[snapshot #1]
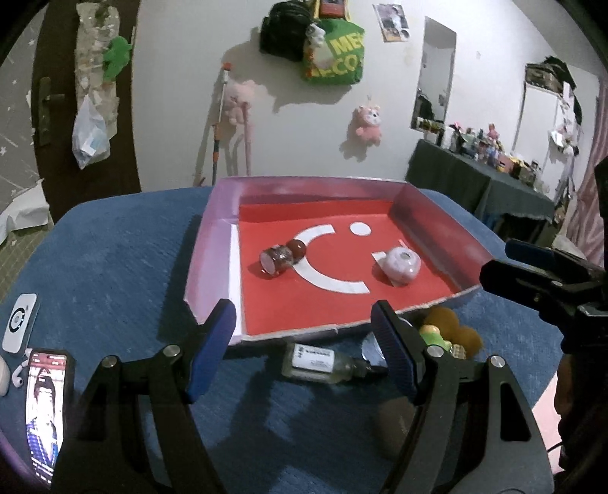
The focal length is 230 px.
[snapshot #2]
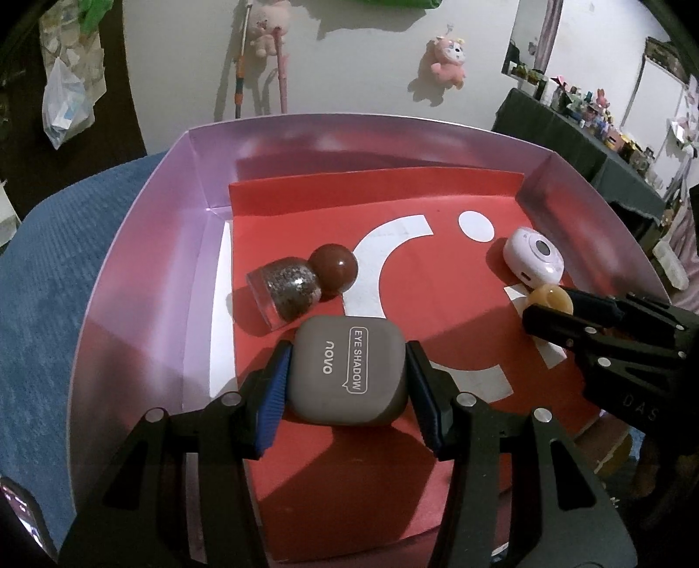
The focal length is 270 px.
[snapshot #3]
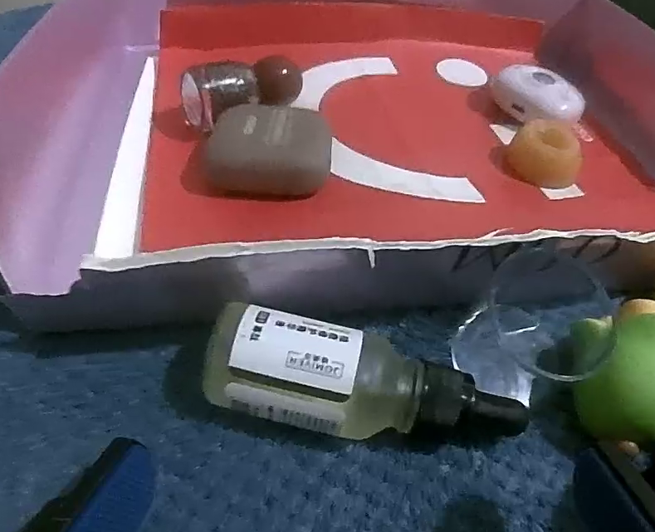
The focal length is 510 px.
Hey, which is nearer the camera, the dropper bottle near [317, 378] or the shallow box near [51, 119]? dropper bottle
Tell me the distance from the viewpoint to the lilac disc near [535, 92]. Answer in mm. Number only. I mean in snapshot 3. 244
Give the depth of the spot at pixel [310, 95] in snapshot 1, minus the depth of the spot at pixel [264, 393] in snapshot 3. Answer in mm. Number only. 1012
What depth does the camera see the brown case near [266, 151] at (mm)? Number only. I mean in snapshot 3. 187
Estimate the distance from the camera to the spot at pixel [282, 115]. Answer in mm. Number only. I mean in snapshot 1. 1181
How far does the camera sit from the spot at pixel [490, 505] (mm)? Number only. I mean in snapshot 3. 121
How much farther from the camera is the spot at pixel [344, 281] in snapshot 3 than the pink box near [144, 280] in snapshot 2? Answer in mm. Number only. 43
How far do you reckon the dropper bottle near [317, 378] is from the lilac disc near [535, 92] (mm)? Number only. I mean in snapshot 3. 207
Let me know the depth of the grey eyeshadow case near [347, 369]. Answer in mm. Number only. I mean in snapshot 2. 100
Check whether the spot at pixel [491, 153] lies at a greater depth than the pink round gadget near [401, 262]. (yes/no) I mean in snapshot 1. Yes.
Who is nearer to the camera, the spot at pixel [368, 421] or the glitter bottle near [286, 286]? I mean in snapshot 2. spot at pixel [368, 421]
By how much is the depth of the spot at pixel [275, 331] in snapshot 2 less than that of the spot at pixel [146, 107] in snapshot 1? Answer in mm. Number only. 843
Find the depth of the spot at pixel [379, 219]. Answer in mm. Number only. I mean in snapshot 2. 187
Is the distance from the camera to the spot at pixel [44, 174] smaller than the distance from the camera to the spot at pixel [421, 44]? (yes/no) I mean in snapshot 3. Yes.
